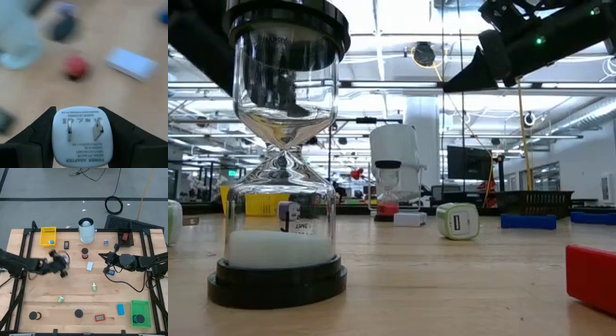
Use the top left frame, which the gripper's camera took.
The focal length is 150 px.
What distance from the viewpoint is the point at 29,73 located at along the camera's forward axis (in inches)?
11.46

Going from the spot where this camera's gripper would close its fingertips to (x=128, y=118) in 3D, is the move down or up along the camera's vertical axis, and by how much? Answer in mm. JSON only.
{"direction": "down", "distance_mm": 26}

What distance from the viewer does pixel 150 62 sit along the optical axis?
0.764ft

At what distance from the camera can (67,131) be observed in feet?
0.243

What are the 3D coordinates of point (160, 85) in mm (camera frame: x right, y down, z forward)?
(106, 2, 229)

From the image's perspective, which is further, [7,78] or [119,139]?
[7,78]

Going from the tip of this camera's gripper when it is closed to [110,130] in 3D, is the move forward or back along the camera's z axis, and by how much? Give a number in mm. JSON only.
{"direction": "back", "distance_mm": 32}

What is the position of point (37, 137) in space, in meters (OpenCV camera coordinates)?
(-0.019, 0.022, 0.061)

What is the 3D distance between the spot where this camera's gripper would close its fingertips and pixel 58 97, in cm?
14.2

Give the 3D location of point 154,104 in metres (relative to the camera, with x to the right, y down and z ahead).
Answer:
(0.092, 0.028, 0.214)

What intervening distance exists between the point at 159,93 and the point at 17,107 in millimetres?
222

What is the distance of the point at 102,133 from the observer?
0.243 feet

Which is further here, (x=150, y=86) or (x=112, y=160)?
(x=150, y=86)

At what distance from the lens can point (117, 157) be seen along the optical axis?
0.250 ft

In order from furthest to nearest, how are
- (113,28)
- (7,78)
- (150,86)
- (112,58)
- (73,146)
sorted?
(113,28) → (7,78) → (112,58) → (150,86) → (73,146)

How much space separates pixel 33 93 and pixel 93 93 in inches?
4.19

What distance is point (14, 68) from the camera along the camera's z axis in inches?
11.96

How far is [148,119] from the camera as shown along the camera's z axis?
8.07 inches

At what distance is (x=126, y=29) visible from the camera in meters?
0.307

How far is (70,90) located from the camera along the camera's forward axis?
0.823 feet

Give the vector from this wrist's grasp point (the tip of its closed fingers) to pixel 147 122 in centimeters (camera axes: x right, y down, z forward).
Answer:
(8.5, 2.8, 9.4)

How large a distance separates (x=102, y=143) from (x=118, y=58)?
19.2 cm

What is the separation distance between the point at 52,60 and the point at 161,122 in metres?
0.209

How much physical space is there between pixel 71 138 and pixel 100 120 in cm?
1.7

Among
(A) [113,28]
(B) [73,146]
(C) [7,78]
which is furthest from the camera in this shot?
(A) [113,28]

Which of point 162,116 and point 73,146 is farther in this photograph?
point 162,116
